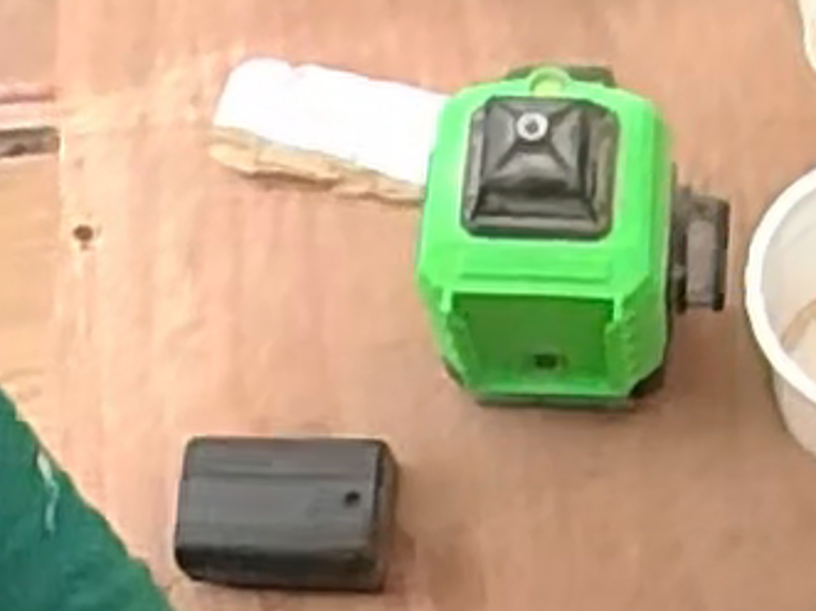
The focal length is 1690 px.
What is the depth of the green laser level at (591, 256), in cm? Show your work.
Opposite edges: (571, 67), (571, 406)
Actual size ≈ 11.4 cm
Size in the image = 406 - 67 = 339 px
Distance = focal length · actual size / size in the image = 1690 · 11.4 / 339 = 56.8 cm
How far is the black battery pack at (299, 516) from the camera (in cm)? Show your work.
Opposite edges: (174, 517), (394, 517)
Actual size ≈ 7.7 cm
Size in the image = 394 - 174 = 220 px
Distance = focal length · actual size / size in the image = 1690 · 7.7 / 220 = 59.1 cm
